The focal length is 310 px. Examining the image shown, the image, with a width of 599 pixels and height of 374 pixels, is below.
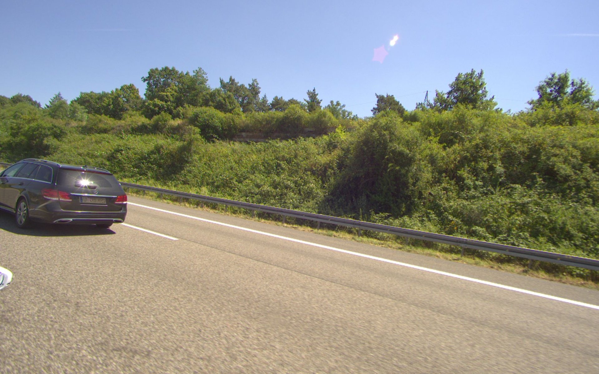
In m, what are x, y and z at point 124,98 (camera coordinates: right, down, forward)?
(-42.61, -22.36, 74.17)

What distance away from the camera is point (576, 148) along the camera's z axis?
15.2 m

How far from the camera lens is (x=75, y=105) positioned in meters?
70.5

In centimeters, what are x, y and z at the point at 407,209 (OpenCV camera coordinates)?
(563, 73, 1620)

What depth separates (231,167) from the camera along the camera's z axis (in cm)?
2518

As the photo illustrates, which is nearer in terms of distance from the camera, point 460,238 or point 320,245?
point 320,245

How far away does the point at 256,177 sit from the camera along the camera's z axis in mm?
22678

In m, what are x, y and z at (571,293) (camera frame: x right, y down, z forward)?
(6.67, 2.34, 7.60)

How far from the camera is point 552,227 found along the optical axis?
12373 millimetres

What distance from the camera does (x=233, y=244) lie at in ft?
26.6

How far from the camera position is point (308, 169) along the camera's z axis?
20202 millimetres

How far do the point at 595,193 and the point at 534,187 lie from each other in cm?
211

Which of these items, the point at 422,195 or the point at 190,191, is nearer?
the point at 422,195

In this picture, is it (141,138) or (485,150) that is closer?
(485,150)

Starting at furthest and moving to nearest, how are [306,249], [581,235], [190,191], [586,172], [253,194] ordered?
[190,191] > [253,194] > [586,172] > [581,235] > [306,249]

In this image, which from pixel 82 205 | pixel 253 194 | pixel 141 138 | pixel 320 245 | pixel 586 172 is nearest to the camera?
pixel 82 205

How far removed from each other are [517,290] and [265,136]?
86.0ft

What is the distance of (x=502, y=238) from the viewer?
12472 mm

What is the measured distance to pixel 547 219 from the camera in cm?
1252

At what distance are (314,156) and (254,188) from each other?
4.51 metres

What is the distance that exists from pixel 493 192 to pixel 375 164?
20.1 feet

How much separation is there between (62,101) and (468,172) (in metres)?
81.9

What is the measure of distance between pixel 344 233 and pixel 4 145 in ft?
206
